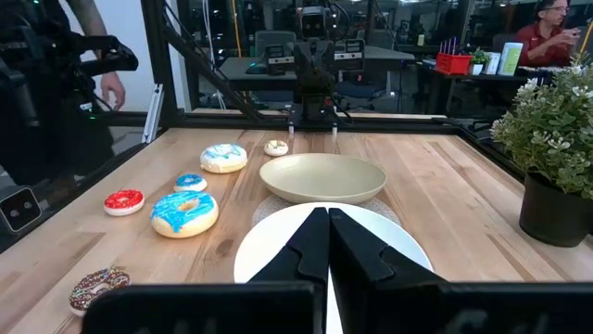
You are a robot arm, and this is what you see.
Toward the white plate at 269,236: does the white donut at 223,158 go closer to the camera or farther from the camera?
Answer: closer
Which is it in the photo: is the white donut to the left or to the right of the potted plant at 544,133?
Answer: left
With the potted plant as the goal, is the required motion of the white plate at 269,236 to the left or to the right in the image?
Answer: right
is the beige plate at 308,177 left or right of the potted plant in this picture?
Answer: left
Versus the beige plate at 308,177, is the white plate at 269,236 closer or farther in camera depth?
Answer: closer
Would carrying the white donut to the potted plant move it farther from the camera or closer to the camera?
Answer: closer
Relative to where the white plate at 269,236 is in the frame, is the white donut up or down?
Answer: up
Toward the beige plate at 308,177, does the white plate at 269,236 need to move up or down in the image?
Answer: up
